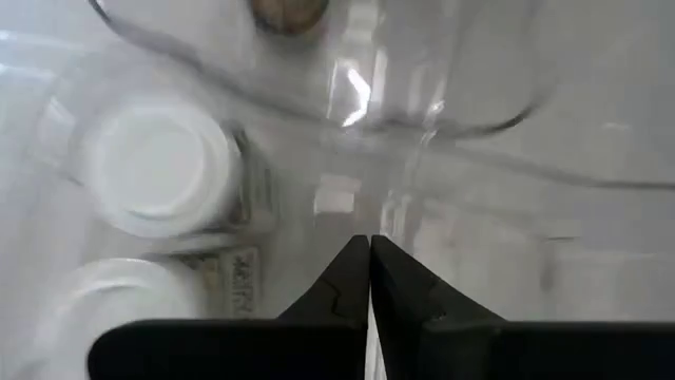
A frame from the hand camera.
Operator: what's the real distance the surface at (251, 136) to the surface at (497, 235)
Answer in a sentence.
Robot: The estimated distance from the surface at (497, 235) to the surface at (251, 136) is 0.166 m.
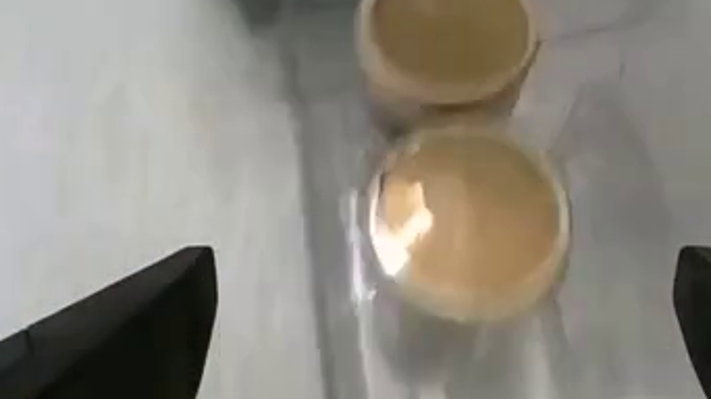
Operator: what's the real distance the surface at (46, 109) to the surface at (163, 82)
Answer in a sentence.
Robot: The estimated distance from the surface at (163, 82) to the surface at (46, 109) is 0.059 m.
